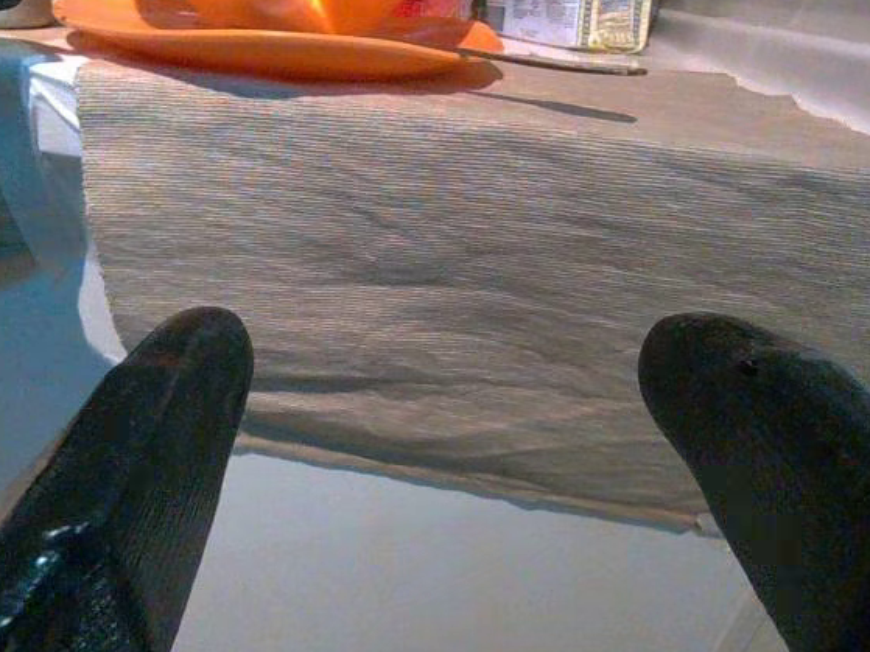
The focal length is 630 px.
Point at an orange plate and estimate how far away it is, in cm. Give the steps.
Location: (411, 53)
Endpoints: (61, 21), (461, 56)
Size in pixels = sqrt((461 - 61)**2 + (56 - 21)**2) = 402 px
Physical size ~ 17.4 cm
Depth = focal length * physical size / size in pixels = 630 * 17.4 / 402 = 27.3 cm
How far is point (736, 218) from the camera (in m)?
0.232
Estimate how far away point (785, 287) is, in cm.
24.2
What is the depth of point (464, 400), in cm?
29.4
